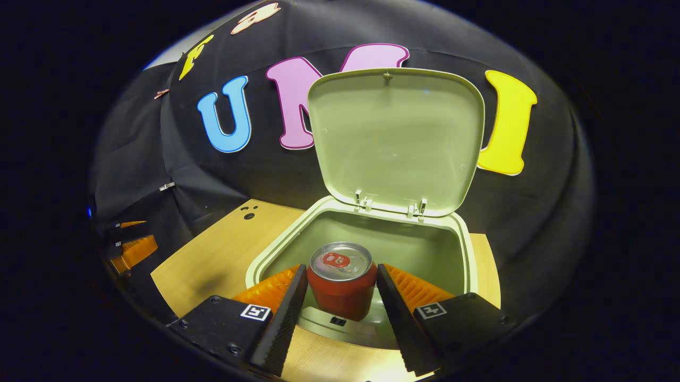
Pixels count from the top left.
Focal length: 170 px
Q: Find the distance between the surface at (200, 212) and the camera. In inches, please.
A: 28.7 inches
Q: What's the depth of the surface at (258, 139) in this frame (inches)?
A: 17.9 inches
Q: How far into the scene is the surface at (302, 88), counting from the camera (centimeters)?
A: 30.4 centimeters
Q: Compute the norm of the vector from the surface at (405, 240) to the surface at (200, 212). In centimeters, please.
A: 103.0 centimeters
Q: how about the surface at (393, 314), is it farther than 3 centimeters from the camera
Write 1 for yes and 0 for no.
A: 1
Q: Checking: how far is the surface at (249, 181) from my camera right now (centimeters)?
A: 63.6 centimeters
